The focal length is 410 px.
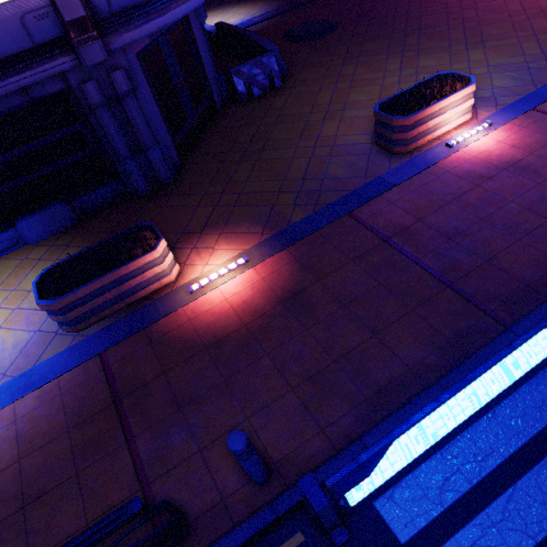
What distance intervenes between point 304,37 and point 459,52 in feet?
19.5

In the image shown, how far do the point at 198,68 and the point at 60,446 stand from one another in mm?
9820

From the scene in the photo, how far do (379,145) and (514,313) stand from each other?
4915 mm

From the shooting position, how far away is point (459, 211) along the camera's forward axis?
23.5 feet

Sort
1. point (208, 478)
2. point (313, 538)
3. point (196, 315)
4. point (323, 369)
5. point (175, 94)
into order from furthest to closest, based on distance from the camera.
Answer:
1. point (175, 94)
2. point (196, 315)
3. point (323, 369)
4. point (208, 478)
5. point (313, 538)

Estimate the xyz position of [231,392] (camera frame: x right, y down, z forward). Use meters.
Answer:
(-0.58, 1.64, 5.61)

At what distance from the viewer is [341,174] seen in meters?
8.71

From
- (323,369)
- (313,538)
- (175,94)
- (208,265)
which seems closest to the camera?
(313,538)

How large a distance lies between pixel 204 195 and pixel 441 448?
6890 millimetres

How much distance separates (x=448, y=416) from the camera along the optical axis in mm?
4815

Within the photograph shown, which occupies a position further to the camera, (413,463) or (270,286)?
(270,286)

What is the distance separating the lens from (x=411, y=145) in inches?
337

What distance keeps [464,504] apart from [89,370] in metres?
5.46

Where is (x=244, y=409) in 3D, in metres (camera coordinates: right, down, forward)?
(-0.38, 1.82, 5.38)

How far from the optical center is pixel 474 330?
5461 millimetres

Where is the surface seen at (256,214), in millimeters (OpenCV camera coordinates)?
(-328, -1183, 8334)

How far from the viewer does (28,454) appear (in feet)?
18.4

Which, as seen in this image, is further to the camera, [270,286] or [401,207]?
[401,207]

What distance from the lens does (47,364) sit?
21.9ft

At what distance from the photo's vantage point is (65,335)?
278 inches

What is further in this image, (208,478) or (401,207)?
(401,207)

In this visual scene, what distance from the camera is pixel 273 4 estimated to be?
64.8 ft

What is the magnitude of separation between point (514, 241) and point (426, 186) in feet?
6.65
